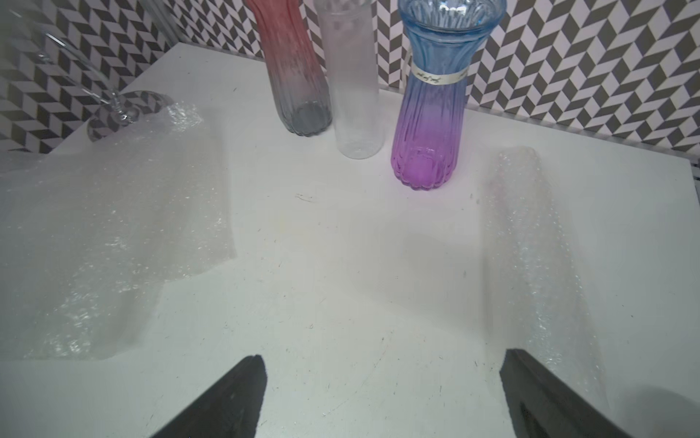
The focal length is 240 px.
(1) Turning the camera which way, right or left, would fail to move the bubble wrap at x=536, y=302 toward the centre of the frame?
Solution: Left
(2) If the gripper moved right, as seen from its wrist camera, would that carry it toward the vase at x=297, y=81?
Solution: No
